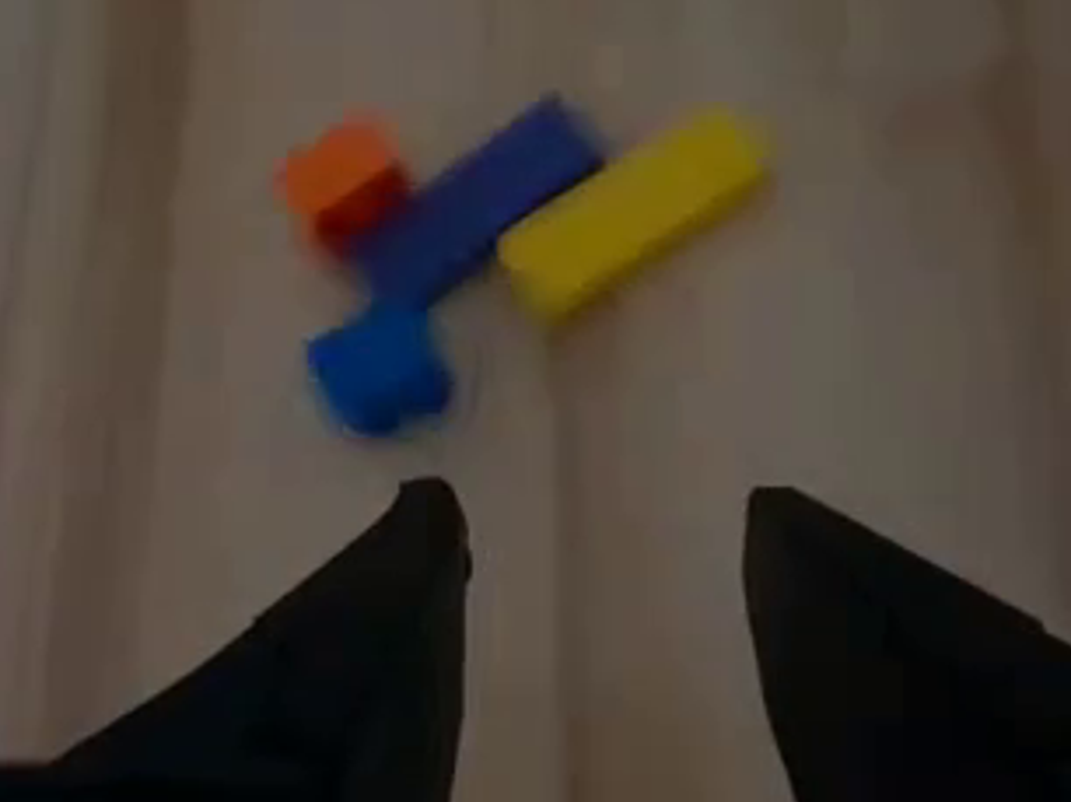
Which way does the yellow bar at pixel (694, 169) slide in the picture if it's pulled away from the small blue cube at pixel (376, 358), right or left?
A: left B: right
B
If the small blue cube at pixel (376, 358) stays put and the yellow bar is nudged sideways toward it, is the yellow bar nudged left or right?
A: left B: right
A
